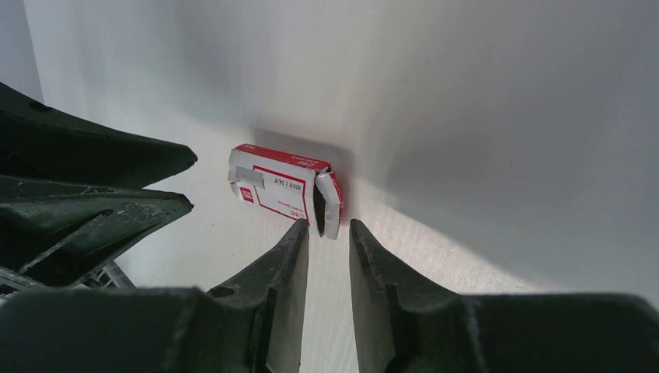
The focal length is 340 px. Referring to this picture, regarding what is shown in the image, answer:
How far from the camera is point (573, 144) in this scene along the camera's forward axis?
10.8 centimetres

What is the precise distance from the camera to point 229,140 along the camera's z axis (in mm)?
231

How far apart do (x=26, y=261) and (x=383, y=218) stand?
0.172 meters

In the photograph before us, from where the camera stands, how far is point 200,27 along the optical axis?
0.222m

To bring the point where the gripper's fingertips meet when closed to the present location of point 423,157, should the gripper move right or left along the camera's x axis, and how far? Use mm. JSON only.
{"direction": "right", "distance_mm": 41}

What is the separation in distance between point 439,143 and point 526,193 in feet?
0.122

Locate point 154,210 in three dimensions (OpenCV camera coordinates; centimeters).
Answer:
(-9.1, 1.2, 16.9)

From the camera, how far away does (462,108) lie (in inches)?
5.03

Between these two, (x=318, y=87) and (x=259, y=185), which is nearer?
(x=318, y=87)

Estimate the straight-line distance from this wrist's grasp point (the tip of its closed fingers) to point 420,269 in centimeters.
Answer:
4.8

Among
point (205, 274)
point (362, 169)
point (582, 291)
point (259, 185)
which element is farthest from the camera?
point (205, 274)

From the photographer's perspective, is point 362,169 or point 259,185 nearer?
point 362,169

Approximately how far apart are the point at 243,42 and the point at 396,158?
0.120m

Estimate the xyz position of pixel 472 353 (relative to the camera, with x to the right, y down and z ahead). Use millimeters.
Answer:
(13, 15, 31)

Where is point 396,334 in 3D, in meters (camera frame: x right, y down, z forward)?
(0.009, 0.022, 0.049)

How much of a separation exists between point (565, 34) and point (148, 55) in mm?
291

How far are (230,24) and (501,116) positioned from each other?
0.166 m

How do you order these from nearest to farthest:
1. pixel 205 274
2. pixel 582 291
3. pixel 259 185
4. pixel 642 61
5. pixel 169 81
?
pixel 642 61 → pixel 582 291 → pixel 259 185 → pixel 169 81 → pixel 205 274

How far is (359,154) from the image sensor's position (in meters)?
0.163

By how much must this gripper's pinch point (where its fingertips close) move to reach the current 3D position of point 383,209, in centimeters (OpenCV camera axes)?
(2.6, -0.6, 1.2)

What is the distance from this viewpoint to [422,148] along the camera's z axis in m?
0.142

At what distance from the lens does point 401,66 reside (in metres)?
0.140

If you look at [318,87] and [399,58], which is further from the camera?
[318,87]

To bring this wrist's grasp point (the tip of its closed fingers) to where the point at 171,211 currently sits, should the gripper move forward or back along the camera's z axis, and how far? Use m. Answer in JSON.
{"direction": "forward", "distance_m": 0.023}

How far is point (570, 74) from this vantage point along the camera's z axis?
0.105 m

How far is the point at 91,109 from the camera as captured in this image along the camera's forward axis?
397mm

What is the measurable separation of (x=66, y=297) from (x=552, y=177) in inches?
5.17
